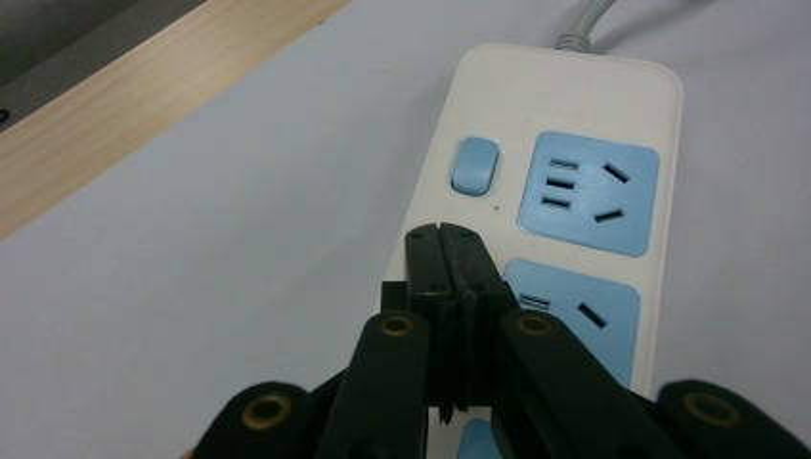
Relative to the power strip at column 549, row 167, where is the blue switch at column 477, row 157 along the camera's left/right, up/down and forward/back axes?
[A] left: 2.1 cm, up: 0.3 cm and forward: 0.3 cm [B] right: 2.1 cm, up: 0.3 cm and forward: 0.3 cm
A
Is the blue switch wider than 3 cm across?
[A] No [B] Yes
A
